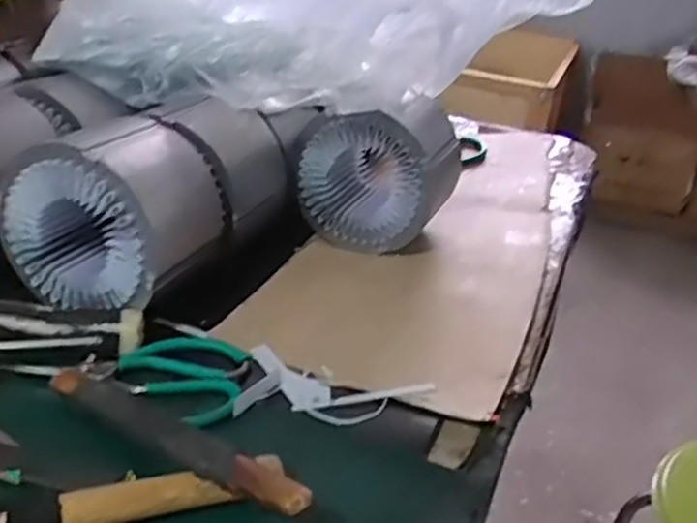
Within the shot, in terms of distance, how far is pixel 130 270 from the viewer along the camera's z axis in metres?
0.600

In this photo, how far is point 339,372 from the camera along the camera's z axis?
67.9cm

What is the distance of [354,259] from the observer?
2.477 feet

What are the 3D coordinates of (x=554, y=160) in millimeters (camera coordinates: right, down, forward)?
(315, -155, 1134)

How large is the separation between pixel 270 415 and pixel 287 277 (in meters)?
0.251

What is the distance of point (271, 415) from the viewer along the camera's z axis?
21.29 inches

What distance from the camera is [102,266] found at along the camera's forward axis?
23.88 inches

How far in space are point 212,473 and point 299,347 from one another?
285 millimetres

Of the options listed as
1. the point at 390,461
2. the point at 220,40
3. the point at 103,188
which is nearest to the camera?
the point at 390,461

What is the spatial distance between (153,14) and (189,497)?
59.3cm

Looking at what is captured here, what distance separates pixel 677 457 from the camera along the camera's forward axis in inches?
39.20

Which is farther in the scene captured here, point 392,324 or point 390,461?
point 392,324

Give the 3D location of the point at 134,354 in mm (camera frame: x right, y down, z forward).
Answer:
(-168, 73, 581)

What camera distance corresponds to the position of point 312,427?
20.46 inches

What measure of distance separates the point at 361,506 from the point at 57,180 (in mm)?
346

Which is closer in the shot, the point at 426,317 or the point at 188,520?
the point at 188,520

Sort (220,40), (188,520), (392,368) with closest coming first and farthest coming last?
(188,520), (392,368), (220,40)

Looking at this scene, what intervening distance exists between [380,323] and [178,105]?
0.306 m

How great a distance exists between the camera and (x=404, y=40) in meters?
0.712

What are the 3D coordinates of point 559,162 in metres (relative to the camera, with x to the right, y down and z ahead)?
(0.321, -0.151, 1.129)

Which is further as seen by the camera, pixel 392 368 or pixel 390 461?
pixel 392 368

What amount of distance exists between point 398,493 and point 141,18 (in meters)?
0.615

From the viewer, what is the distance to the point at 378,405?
21.85 inches
